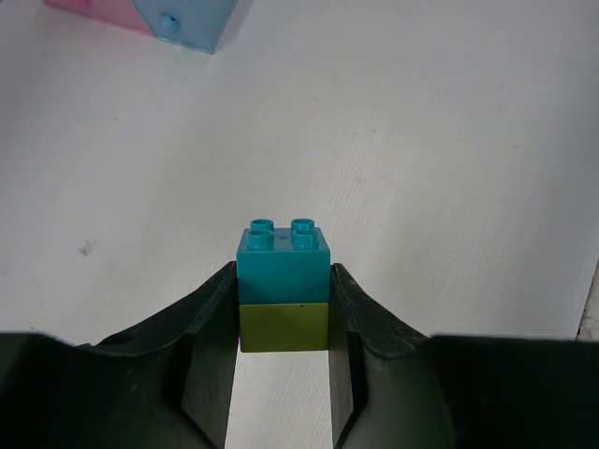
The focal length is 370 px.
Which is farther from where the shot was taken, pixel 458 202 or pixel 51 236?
pixel 51 236

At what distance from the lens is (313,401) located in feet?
1.012

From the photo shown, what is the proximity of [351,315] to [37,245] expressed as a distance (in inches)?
15.18

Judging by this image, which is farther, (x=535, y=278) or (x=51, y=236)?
(x=51, y=236)

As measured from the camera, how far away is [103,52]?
40.5 cm

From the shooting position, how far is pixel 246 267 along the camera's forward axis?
0.123m

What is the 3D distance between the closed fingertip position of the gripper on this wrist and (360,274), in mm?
189

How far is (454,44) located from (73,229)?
1.395 feet

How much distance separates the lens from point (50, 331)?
34.4 centimetres

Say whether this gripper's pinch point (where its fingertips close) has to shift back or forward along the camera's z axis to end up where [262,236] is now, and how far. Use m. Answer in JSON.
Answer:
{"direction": "back", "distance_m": 0.024}

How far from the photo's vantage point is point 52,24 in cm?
42.0

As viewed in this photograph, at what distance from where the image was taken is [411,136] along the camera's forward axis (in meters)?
0.348

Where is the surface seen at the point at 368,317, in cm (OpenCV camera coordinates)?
(1.8, 2.1, 9.0)

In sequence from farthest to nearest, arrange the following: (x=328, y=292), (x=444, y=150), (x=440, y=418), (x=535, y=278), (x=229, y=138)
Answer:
(x=229, y=138) > (x=444, y=150) > (x=535, y=278) > (x=328, y=292) > (x=440, y=418)

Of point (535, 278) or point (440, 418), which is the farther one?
point (535, 278)

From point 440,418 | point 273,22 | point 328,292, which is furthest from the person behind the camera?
point 273,22

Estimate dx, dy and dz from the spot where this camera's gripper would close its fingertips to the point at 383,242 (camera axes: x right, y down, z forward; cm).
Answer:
(8.5, -0.6, 18.1)

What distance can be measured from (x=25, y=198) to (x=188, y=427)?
1.316ft

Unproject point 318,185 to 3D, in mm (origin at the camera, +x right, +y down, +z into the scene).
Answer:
(22, -42, 347)

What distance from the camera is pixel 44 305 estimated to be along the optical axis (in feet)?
1.146

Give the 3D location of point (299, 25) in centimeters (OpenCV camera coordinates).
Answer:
(0.5, -21.8, 38.6)

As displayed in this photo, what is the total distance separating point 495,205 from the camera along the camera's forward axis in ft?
1.074

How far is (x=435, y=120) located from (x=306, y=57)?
0.146 m

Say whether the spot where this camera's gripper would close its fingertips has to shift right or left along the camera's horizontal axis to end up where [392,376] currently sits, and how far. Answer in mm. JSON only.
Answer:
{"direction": "right", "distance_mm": 18}

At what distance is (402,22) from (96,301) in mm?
413

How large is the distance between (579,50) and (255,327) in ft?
1.373

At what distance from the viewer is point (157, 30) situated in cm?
38.6
